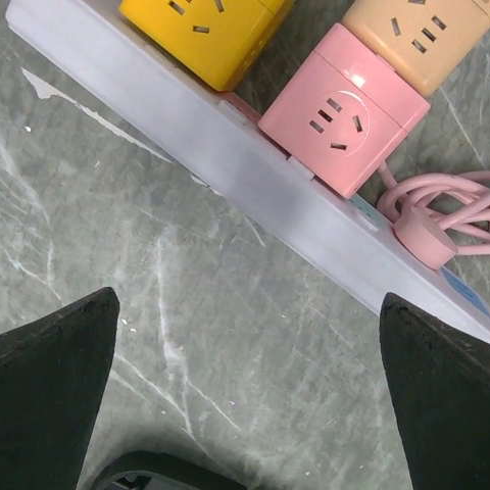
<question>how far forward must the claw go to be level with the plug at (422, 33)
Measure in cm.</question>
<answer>It's 12.4 cm.</answer>
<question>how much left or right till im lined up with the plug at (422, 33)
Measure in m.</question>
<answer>I'd say 0.077 m to the right.</answer>
